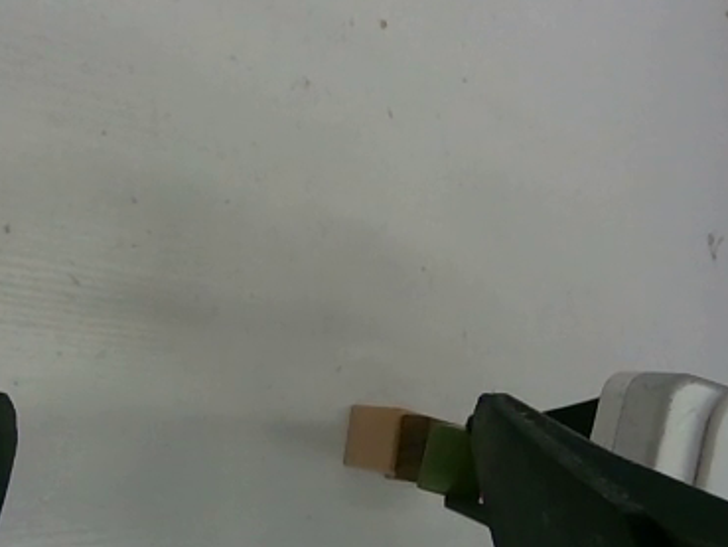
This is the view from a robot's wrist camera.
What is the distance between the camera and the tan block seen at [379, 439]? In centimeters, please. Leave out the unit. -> 35.5
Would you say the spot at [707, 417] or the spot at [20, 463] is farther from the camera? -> spot at [20, 463]
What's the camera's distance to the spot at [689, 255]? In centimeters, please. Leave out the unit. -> 67.6
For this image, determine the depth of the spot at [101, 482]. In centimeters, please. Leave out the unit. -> 27.1
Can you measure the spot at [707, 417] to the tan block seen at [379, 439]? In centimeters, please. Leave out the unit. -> 18.4
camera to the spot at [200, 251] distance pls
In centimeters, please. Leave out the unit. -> 31.4
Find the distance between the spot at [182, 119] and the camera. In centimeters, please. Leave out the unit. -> 31.4
